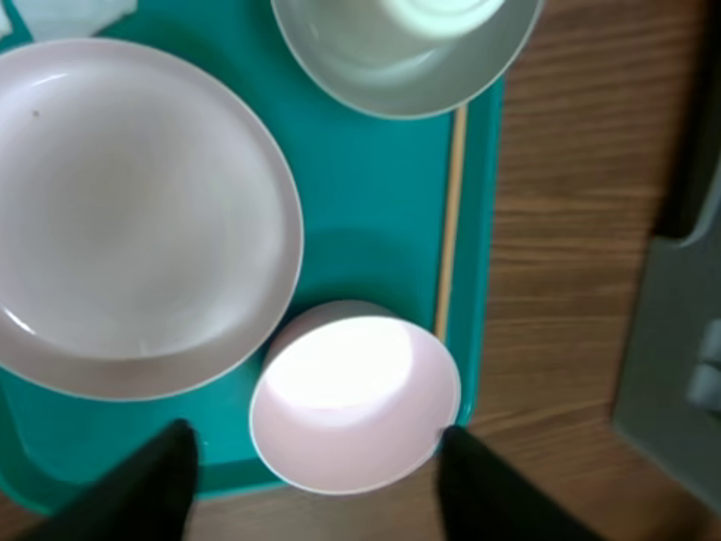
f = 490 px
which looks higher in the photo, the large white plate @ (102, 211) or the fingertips the large white plate @ (102, 211)
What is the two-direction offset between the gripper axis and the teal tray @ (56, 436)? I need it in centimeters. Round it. 16 centimeters to the left, then 15 centimeters down
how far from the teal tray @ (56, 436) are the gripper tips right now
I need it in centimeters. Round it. 27 centimeters
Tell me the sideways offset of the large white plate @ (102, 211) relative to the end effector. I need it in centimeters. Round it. 11 centimeters to the left
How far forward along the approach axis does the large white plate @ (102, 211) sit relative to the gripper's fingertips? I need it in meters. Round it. 0.16 meters
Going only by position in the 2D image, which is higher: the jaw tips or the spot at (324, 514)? the jaw tips
